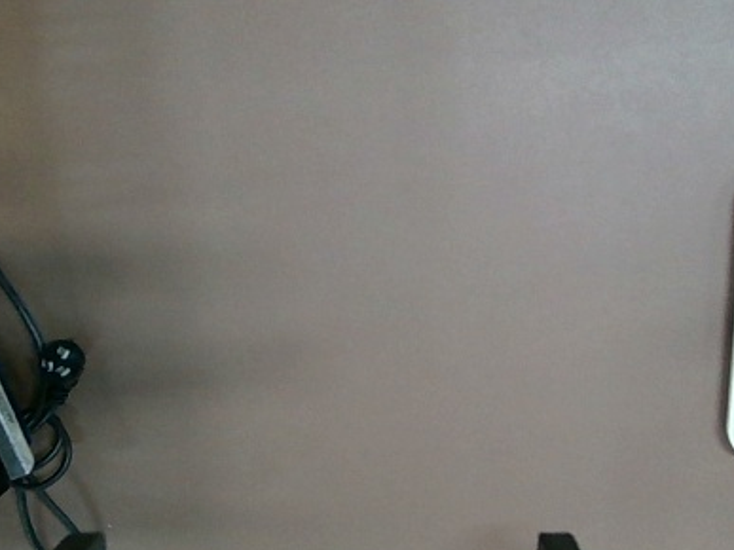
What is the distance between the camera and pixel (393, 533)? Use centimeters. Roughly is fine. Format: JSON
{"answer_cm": 64}
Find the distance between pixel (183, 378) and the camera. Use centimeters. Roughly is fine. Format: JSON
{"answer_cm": 62}
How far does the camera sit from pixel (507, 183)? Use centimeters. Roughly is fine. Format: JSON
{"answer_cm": 57}
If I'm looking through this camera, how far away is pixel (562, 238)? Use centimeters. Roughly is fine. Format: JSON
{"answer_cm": 58}
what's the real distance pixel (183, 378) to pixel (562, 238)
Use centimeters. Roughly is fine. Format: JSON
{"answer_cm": 33}
